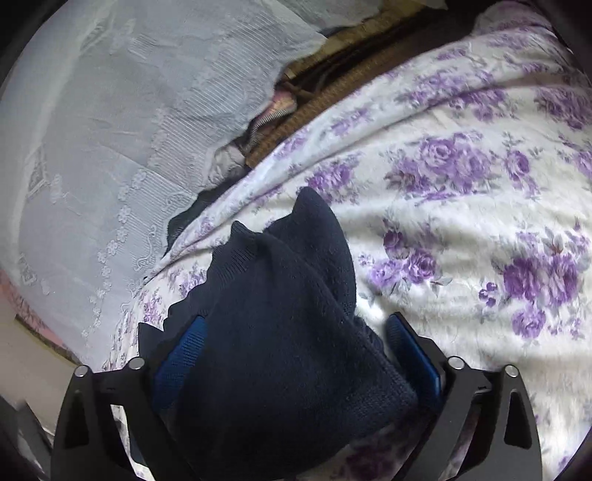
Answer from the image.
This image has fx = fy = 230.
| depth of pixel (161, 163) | 42.6 cm |
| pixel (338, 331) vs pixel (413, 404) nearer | Pixel (413, 404) |
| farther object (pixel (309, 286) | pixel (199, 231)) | Pixel (199, 231) |
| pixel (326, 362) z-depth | 10.0 cm |
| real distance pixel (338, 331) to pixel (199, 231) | 26.6 cm |
